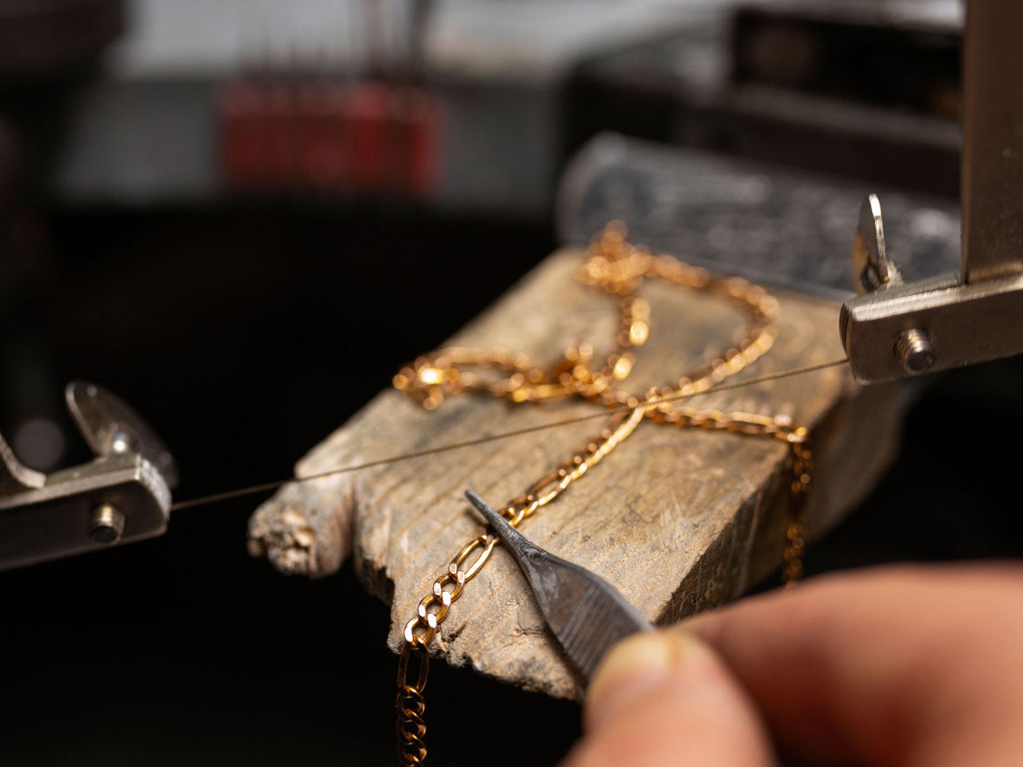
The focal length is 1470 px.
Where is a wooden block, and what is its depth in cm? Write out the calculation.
Position in the image: (616, 509)
Edge pixels: (254, 553), (899, 398)
Size in pixels = √((899 - 254)² + (553 - 398)²) = 663 px
Physical size ≈ 9.0 cm
Depth = focal length · physical size / size in pixels = 1470 · 9.0 / 663 = 20.0 cm
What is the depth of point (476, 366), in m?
0.23
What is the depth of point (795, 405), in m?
0.21
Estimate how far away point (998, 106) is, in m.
0.17
